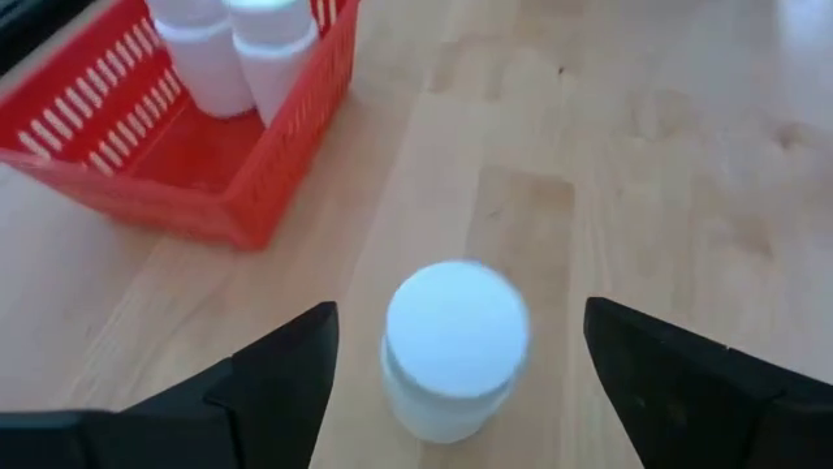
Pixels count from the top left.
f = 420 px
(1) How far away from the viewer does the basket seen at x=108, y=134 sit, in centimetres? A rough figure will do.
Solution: 20 centimetres
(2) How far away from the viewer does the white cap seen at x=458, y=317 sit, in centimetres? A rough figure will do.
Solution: 10 centimetres
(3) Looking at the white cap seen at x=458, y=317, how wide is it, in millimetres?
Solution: 34 millimetres
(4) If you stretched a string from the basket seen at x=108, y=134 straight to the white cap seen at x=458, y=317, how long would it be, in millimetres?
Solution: 202 millimetres
